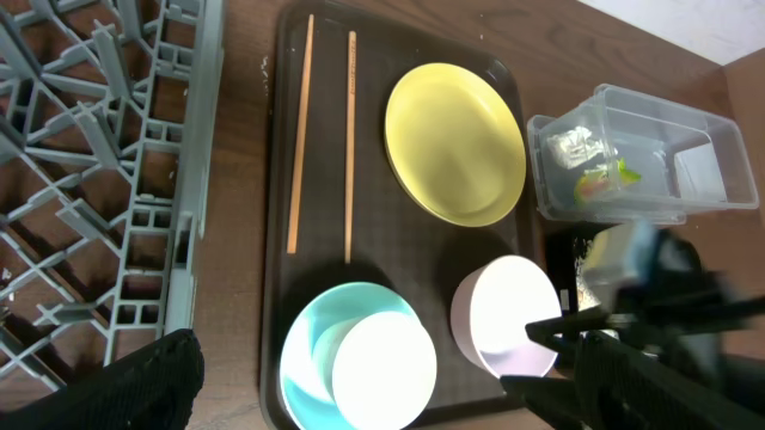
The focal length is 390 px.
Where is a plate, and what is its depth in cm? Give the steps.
Location: (452, 131)
Endpoints: (416, 68), (493, 223)
Apparent size = √((493 - 416)² + (223 - 68)²) = 173 px
Real size ≈ 18.6 cm
Depth = focal length · real size / apparent size = 390 · 18.6 / 173 = 41.9 cm
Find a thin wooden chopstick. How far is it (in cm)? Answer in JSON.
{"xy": [308, 37], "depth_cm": 37.9}
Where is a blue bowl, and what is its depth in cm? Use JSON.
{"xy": [356, 299], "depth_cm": 30.3}
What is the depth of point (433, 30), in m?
0.462
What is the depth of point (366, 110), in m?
0.393
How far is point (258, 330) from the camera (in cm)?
30.8
